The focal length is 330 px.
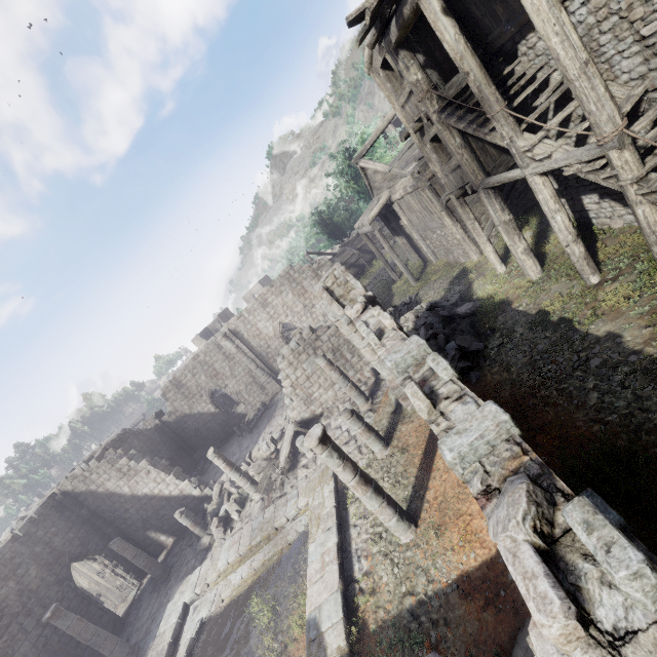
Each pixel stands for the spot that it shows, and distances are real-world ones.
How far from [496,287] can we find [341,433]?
9.17 m

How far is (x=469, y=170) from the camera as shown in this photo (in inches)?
418

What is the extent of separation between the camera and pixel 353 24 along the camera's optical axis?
865 cm

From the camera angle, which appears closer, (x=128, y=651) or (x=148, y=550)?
(x=128, y=651)

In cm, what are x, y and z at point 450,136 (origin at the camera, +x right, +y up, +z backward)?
(381, 602, -1028)

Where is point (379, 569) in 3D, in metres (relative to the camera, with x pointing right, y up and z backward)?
(1.30, -6.14, -8.38)

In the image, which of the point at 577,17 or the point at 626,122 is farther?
the point at 577,17

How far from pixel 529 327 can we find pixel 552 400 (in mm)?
3191

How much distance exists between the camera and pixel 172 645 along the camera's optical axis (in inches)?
476

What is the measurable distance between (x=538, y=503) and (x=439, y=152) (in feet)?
40.5

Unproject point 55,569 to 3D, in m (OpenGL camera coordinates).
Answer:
(-13.31, -11.76, -16.05)

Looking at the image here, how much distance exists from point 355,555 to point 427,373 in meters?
6.99

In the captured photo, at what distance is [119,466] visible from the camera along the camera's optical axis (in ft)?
59.7

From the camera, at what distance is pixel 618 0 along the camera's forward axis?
6.60m

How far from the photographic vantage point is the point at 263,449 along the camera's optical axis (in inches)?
731

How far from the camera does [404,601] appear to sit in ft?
23.8

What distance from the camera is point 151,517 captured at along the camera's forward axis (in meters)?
19.1

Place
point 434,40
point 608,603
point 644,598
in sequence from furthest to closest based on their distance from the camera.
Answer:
point 434,40 > point 608,603 > point 644,598

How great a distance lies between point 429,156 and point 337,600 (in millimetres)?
14419

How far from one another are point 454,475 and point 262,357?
20703 mm

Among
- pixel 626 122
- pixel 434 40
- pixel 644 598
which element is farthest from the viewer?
pixel 434 40

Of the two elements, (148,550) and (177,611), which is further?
(148,550)

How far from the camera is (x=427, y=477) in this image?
9.31 metres
